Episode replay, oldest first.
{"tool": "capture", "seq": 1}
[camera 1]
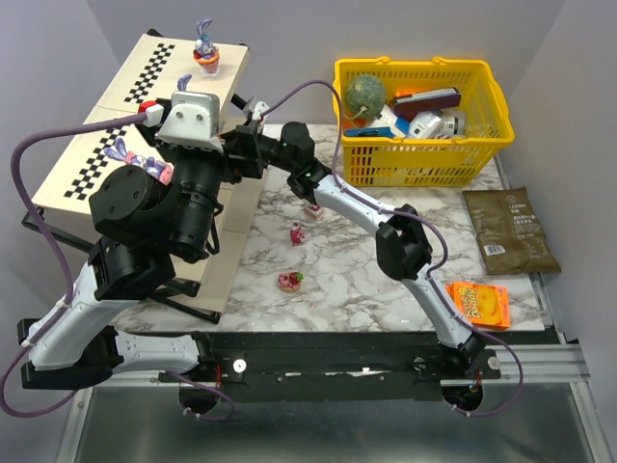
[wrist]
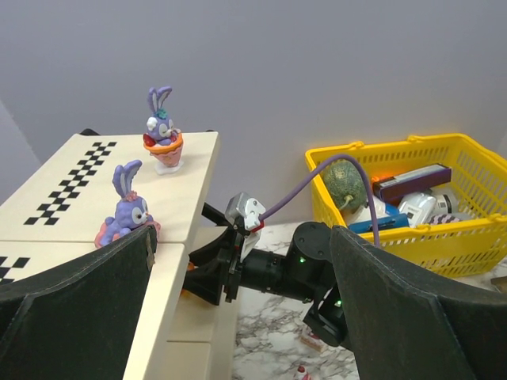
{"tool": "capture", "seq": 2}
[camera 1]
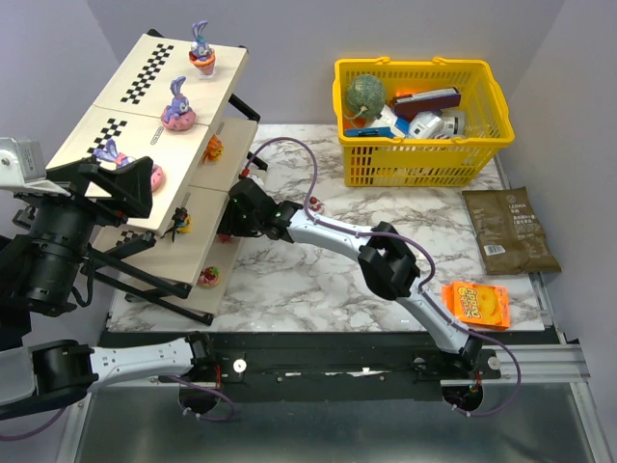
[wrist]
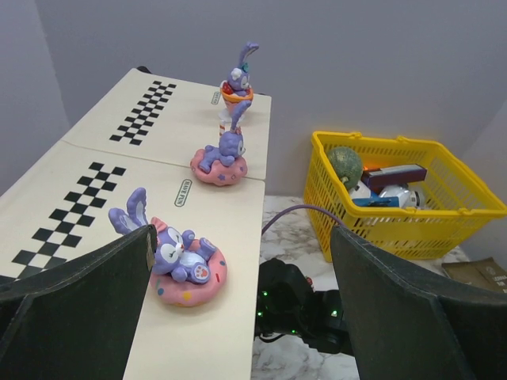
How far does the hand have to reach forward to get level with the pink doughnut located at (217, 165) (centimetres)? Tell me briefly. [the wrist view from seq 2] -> Estimated 15.8 centimeters.
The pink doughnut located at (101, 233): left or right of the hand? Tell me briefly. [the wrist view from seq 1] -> Hmm, left.
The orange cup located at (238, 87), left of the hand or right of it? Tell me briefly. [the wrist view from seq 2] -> Hmm, left.
